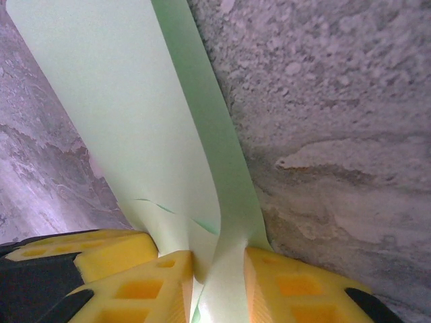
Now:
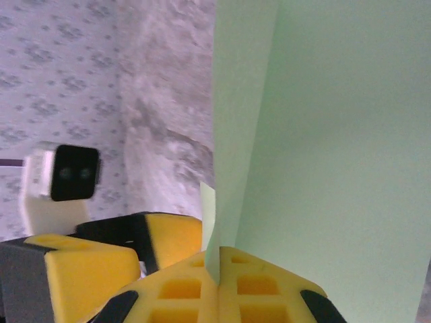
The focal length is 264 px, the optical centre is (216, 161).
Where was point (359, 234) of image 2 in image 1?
[184, 195]
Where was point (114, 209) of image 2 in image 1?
[1, 237]
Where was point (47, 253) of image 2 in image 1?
moved
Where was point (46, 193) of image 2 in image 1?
out of view
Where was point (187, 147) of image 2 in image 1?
[4, 136]
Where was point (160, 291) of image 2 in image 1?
on the gripper
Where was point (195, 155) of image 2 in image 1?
[15, 144]
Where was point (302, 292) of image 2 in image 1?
on the gripper
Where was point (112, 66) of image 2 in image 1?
out of view
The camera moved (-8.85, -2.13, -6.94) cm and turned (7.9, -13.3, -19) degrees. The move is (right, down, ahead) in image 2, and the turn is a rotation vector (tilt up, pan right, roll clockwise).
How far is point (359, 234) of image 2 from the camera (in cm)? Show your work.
In image 1: (184, 195)
Lens distortion: small
With the camera's turn undone = (184, 195) rotated by (-7.9, 13.3, 19) degrees = (229, 230)
Parallax in x = 229 - 359 = -130 px
Pixels from centre = 229 - 216 = 13 px
Depth = (focal length × move right - pixels from centre × move ahead) / parallax = (264 × (-8.85) - 13 × (-6.94)) / (-130) = (-2336.4 - (-90.22)) / (-130) = -2246.18 / (-130) = 17.3 cm
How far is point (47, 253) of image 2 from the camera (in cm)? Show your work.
In image 1: it moved, so can't triangulate
Depth ≈ 11.4 cm
